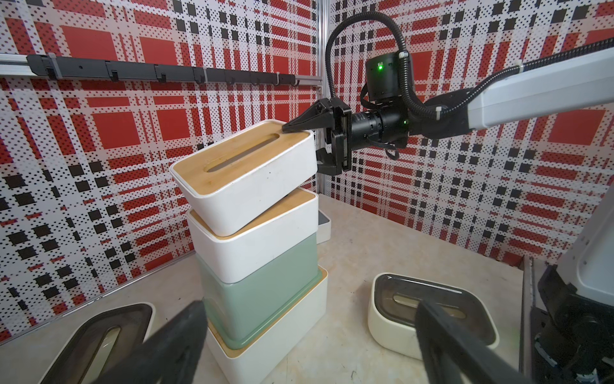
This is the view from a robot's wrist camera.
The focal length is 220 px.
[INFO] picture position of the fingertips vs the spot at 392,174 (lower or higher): Lower.
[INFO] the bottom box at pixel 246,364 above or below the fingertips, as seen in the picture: Below.
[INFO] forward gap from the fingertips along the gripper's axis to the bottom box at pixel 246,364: 4 inches.
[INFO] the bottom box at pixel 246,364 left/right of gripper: Left.
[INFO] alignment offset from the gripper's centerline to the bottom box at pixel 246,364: 4 inches to the left, 10 inches down.
